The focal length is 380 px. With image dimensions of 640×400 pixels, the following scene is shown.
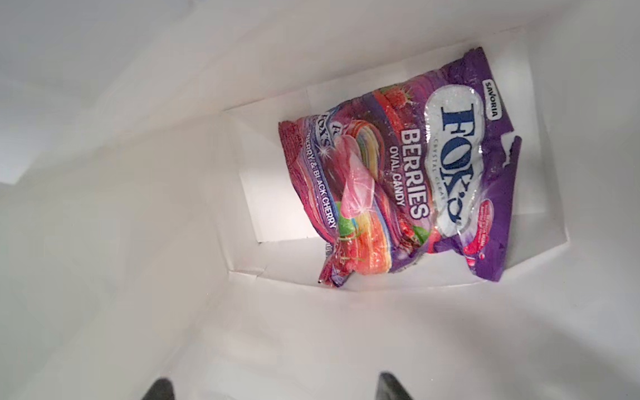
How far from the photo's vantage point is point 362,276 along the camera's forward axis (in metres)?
0.300

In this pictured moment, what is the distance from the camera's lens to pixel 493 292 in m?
0.260

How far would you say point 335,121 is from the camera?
282mm

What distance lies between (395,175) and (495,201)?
0.210ft

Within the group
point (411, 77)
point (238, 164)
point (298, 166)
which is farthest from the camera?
point (238, 164)

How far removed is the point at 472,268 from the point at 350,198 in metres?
0.091

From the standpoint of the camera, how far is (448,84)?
255 mm

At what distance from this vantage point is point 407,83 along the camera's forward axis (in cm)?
26.1

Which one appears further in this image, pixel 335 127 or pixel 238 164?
pixel 238 164

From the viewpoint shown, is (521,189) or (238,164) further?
(238,164)

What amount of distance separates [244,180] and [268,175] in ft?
0.091

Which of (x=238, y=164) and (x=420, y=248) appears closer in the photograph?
(x=420, y=248)

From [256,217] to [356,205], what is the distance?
0.120 m

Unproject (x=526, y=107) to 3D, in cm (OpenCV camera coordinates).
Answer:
(13.4, -5.8, 26.9)

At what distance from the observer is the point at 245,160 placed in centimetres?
34.9

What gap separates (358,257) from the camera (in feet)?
0.973

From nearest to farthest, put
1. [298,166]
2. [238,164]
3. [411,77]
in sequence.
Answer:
[411,77] < [298,166] < [238,164]

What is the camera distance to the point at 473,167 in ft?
0.867

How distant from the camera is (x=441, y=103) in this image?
10.10 inches

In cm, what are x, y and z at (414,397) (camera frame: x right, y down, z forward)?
(5.1, 10.2, 22.5)

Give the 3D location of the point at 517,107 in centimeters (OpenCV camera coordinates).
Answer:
(12.9, -5.9, 26.9)

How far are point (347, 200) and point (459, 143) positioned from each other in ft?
0.275

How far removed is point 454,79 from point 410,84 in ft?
0.086
